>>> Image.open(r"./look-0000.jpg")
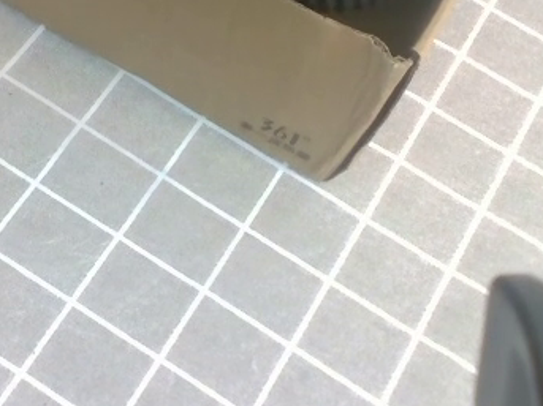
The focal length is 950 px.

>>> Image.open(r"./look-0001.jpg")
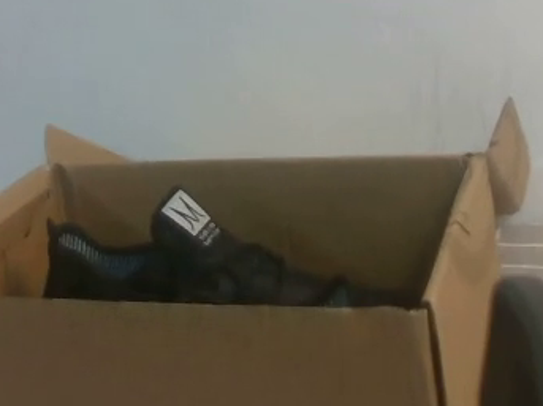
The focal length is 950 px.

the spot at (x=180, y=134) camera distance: 88.0 cm.
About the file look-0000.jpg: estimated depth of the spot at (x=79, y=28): 46.6 cm.
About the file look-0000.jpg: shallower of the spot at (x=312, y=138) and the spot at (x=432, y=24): The spot at (x=432, y=24).
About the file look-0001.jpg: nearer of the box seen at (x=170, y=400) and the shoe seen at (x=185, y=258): The box.
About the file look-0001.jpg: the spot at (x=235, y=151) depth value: 87.0 cm.
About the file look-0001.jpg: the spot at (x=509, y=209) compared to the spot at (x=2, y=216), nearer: The spot at (x=2, y=216).
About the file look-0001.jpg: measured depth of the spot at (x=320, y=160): 64.7 cm.
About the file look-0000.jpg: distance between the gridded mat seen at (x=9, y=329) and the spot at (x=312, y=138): 16.5 cm.
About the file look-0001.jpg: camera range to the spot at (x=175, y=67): 85.1 cm.
